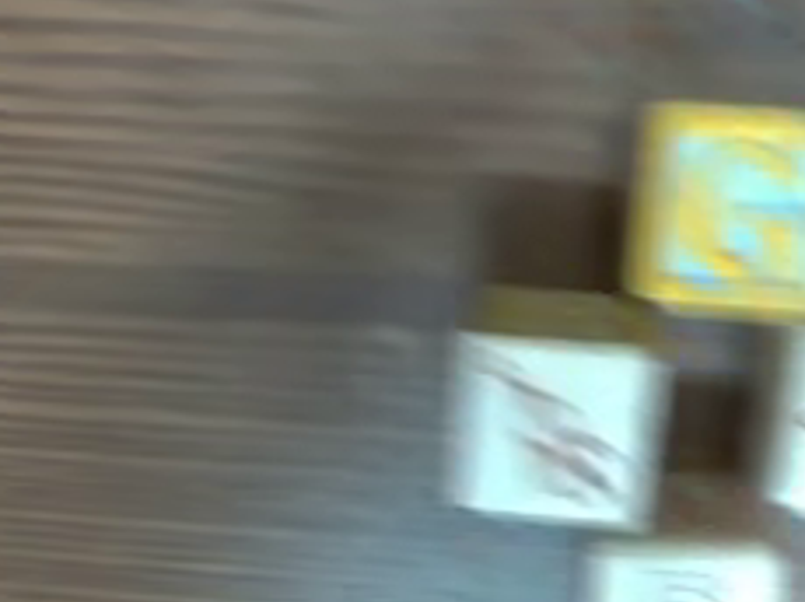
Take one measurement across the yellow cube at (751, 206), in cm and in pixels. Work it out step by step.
Real span: about 3.1 cm
Edge pixels: (741, 315), (762, 106)
Span in the image = sqrt((762 - 741)^2 + (315 - 106)^2) = 210 px
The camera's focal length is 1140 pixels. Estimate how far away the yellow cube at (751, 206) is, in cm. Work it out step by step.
Distance = focal length * real span / span in the image = 1140 * 3.1 / 210 = 16.8 cm
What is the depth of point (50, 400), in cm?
22.0
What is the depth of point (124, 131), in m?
0.202
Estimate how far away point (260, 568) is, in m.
0.227
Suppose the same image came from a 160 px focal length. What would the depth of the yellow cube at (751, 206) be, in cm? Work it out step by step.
Distance = focal length * real span / span in the image = 160 * 3.1 / 210 = 2.4 cm
